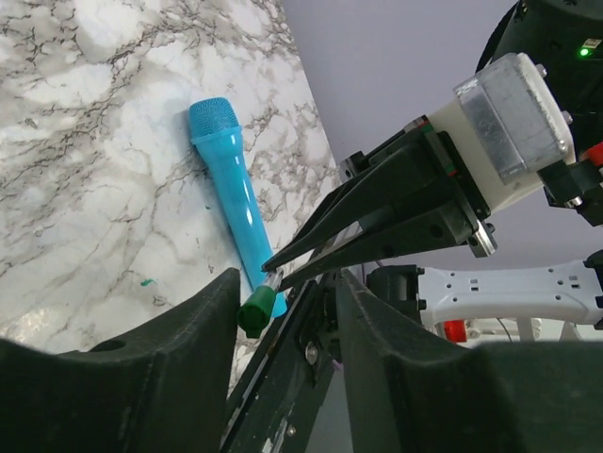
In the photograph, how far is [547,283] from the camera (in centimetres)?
41.0

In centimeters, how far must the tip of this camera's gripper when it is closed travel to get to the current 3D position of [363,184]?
7.8

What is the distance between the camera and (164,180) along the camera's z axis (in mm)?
322

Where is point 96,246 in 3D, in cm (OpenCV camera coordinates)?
(-14.6, 1.1, 25.7)

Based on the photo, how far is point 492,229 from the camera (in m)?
0.195

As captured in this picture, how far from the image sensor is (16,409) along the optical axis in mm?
36

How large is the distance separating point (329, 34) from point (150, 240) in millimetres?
522

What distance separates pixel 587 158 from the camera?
0.134m

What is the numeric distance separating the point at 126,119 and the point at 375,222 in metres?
0.220

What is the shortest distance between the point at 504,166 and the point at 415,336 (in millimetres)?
85

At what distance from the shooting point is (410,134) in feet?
0.609

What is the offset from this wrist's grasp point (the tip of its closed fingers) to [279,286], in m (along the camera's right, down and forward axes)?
(-0.009, 0.016, 0.081)

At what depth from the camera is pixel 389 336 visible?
0.261 feet

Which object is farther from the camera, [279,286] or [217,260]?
[217,260]

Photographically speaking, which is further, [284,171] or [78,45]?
[284,171]

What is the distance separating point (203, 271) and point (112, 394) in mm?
304

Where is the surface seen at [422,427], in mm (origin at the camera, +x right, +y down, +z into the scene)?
(14, 23, 42)

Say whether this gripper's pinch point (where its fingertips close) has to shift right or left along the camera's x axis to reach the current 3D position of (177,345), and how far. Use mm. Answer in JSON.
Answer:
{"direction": "left", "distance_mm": 19}

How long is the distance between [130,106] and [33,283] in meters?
0.159

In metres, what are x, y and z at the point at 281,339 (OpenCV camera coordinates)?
(-0.028, 0.133, 0.455)

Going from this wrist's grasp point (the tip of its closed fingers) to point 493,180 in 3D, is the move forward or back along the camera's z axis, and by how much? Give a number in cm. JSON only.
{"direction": "forward", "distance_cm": 2.6}

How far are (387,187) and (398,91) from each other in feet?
1.731

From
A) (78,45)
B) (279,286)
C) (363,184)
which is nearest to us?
(363,184)

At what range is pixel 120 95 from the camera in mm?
294

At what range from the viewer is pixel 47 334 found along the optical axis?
0.725ft

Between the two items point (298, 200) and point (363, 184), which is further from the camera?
point (298, 200)

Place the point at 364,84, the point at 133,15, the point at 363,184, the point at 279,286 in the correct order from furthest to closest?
the point at 364,84 > the point at 133,15 > the point at 279,286 > the point at 363,184
